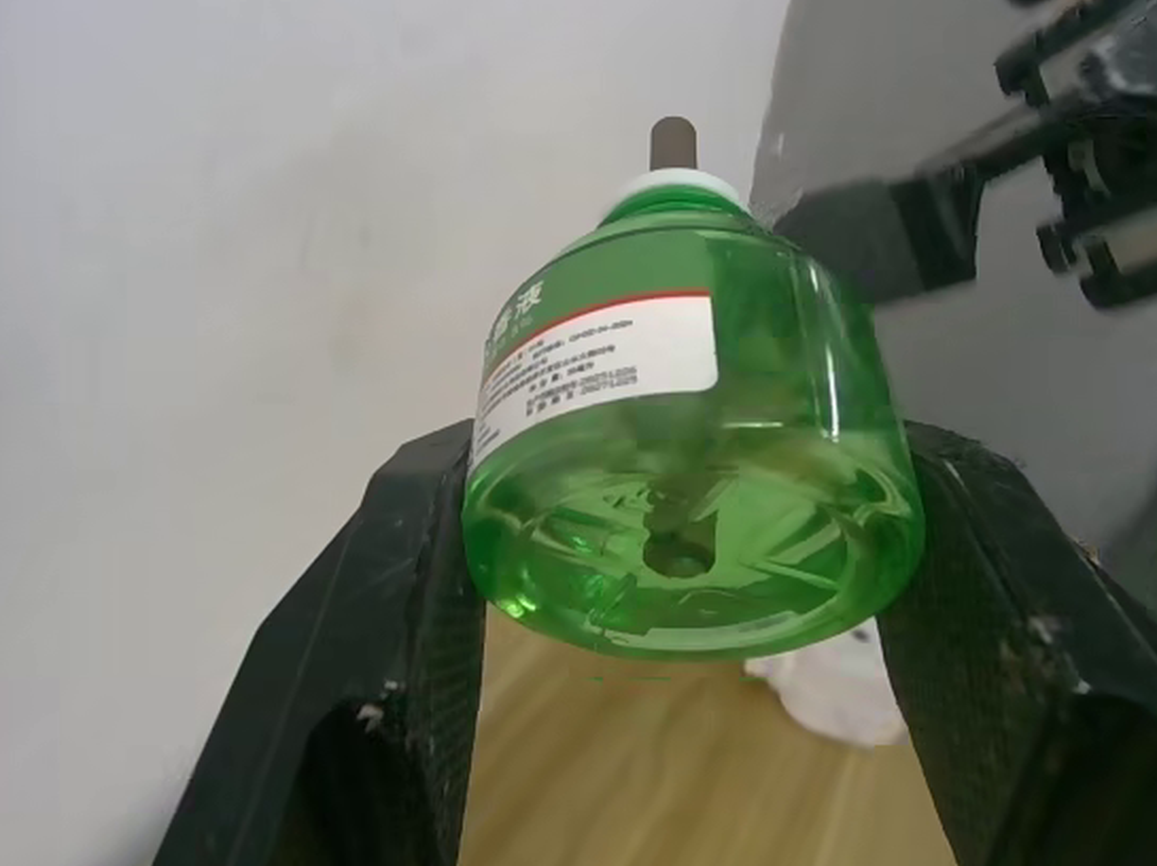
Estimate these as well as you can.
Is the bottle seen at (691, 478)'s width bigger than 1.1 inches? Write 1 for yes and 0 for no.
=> 1
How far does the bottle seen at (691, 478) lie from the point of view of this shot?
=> Close to 7.0 centimetres.
